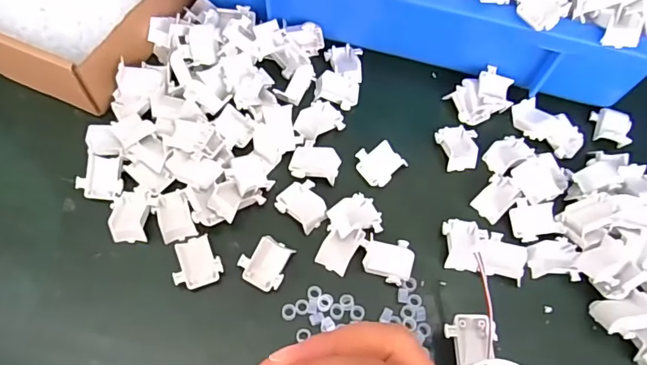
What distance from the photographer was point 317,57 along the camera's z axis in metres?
0.398

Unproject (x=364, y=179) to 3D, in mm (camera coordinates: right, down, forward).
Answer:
(29, -2, 348)

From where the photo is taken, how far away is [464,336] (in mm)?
286

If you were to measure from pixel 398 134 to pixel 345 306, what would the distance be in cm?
13.7

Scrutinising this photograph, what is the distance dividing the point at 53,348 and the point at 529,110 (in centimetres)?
35.6

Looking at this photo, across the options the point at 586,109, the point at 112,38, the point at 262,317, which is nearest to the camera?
the point at 262,317

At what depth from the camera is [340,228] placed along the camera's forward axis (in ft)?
1.062

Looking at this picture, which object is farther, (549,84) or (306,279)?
(549,84)

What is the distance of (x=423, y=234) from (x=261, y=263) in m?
0.110

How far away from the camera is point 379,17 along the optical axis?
0.390 metres

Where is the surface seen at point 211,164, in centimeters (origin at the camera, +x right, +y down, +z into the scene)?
(-7.5, -1.2, 33.4)

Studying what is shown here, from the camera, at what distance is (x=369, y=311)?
0.306m

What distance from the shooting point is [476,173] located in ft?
1.180

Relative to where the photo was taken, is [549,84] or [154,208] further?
[549,84]

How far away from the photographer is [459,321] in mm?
284

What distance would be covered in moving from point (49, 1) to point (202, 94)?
126 mm

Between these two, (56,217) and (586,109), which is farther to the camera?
(586,109)

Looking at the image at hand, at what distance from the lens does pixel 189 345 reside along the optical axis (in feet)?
0.959

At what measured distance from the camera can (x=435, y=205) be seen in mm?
347

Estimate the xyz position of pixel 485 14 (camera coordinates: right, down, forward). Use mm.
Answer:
(105, -109, 324)

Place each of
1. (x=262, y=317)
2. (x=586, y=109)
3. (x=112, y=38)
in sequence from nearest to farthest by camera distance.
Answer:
1. (x=262, y=317)
2. (x=112, y=38)
3. (x=586, y=109)

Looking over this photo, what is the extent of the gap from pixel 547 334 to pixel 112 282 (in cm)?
27.5

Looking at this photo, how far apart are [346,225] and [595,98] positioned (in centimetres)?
22.0
